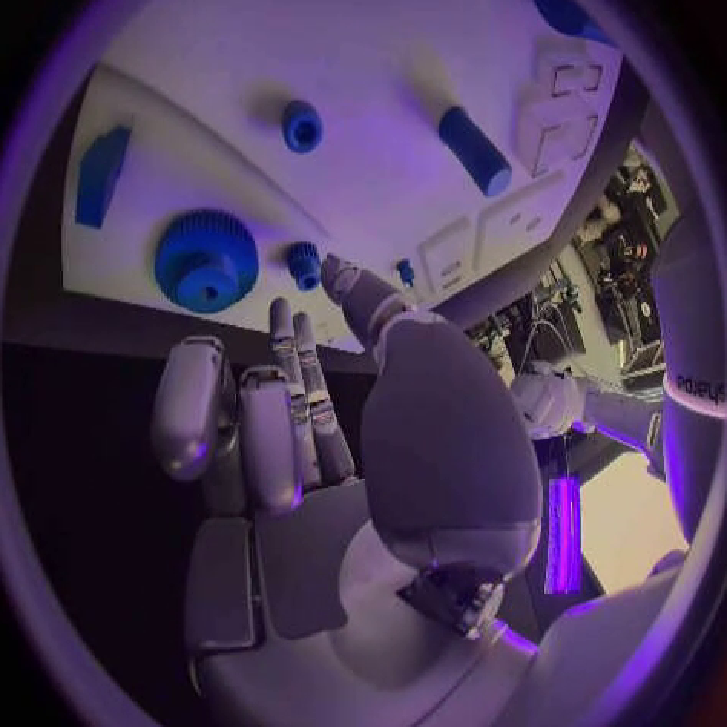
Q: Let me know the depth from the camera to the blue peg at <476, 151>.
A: ~2.4 in.
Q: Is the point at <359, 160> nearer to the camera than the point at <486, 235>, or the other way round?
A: The point at <359, 160>.
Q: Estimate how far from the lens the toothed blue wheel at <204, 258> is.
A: ~3.1 in.
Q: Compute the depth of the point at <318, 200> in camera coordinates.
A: ~3.7 in.
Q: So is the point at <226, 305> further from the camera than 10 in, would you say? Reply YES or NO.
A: NO.
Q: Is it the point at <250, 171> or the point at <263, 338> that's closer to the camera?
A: The point at <250, 171>.
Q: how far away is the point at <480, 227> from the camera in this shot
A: ~6.6 in.
